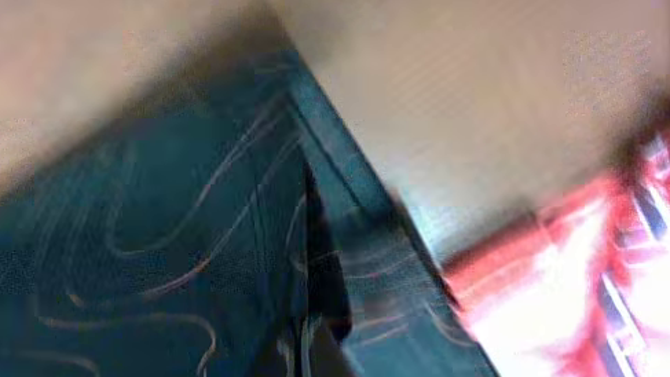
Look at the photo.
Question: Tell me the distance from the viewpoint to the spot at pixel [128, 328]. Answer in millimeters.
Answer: Around 215 millimeters

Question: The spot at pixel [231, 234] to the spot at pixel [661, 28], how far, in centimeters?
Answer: Around 20.2 centimeters

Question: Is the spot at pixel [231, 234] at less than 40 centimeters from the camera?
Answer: Yep

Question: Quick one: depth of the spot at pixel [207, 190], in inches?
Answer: Around 7.7 inches

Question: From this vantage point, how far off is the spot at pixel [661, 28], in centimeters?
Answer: Around 19.5 centimeters

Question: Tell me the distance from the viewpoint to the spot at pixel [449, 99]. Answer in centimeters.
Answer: Around 19.6 centimeters

